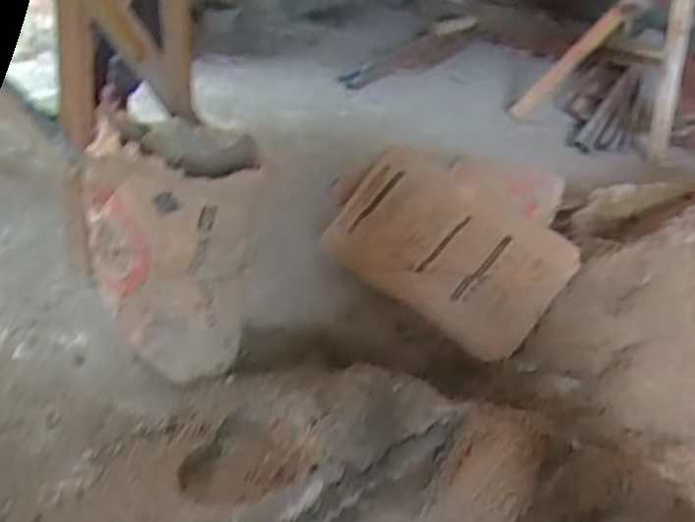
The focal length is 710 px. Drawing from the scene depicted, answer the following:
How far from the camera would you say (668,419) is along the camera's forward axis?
1613 millimetres

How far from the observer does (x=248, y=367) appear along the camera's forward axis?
5.864ft

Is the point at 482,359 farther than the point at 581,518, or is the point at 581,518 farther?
the point at 482,359

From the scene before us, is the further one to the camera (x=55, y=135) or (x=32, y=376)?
(x=55, y=135)

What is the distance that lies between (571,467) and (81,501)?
2.813ft

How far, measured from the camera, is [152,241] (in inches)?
53.64

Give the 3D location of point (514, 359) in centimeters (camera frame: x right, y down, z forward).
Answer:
(39.0, 23.0, 166.5)

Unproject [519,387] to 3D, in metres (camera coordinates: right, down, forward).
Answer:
(0.397, 0.291, 1.646)

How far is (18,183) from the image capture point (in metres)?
2.179

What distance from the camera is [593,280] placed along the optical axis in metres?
1.729

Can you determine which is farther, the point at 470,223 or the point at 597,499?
the point at 470,223

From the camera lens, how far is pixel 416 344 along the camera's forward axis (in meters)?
1.658

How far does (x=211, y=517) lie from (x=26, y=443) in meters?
0.476

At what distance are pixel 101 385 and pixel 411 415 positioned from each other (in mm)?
672

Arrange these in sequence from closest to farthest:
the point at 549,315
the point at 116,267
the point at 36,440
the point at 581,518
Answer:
the point at 581,518, the point at 36,440, the point at 116,267, the point at 549,315

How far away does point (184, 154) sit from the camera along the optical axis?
1405 millimetres

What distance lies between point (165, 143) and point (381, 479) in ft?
2.475

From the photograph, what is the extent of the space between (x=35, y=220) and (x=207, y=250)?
87.8 centimetres

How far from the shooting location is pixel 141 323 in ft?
4.916

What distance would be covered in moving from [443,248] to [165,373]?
2.385 ft

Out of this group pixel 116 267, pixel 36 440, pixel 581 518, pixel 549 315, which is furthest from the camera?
pixel 549 315

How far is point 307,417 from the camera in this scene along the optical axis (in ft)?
4.038

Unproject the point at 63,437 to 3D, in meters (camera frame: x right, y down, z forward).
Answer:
(-0.538, 0.334, 1.351)
